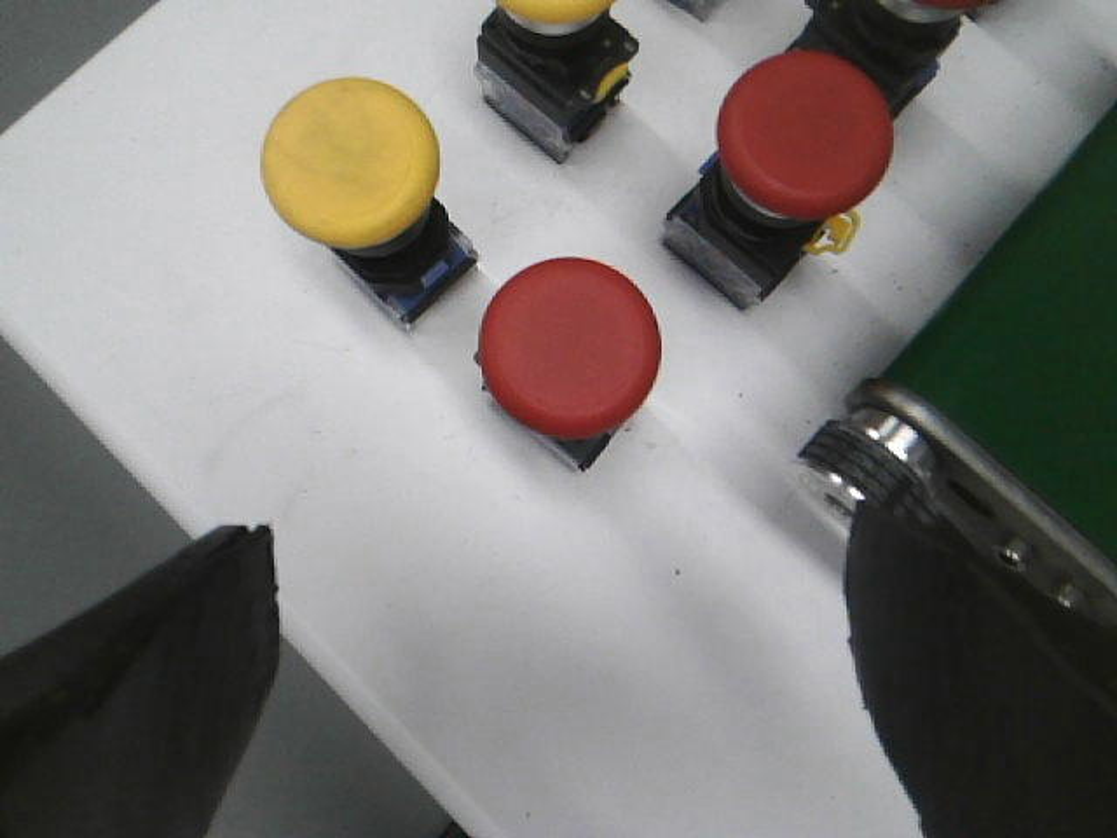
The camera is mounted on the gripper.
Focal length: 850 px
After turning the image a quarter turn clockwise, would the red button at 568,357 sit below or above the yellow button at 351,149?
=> Below.
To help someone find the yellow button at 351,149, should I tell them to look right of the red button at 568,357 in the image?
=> No.
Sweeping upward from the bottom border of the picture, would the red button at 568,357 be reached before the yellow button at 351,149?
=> Yes.
